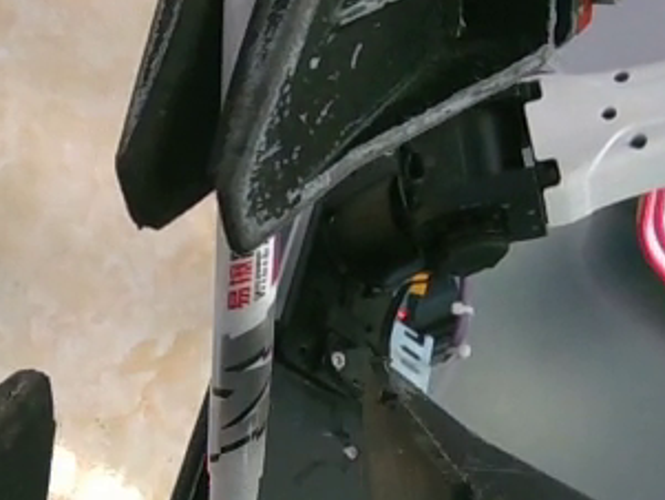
Input: How far does the surface at (133, 240) lie from the point of view of this shot? Round it.
Output: 46 cm
Input: More than 30 cm between the camera and the marker at pixel (241, 366)?
Output: no
Input: How far away from the viewer does the surface at (71, 326) sit? Round it.
Output: 42 cm
Input: From the camera, how far is the surface at (409, 436)? Round it.
Output: 11 cm
Input: Checking: how far is the surface at (639, 483) from my camera right now? Round it.
Output: 69 cm
Input: Depth-wise, the surface at (230, 242) or the surface at (473, 339): which comes first?
Output: the surface at (230, 242)
Input: Tell me the distance from the viewpoint to the surface at (462, 332). Round it.
Output: 60 cm
Input: Quick check: how far is the surface at (230, 242) from the marker at pixel (241, 366)? Round it.
Output: 2 cm
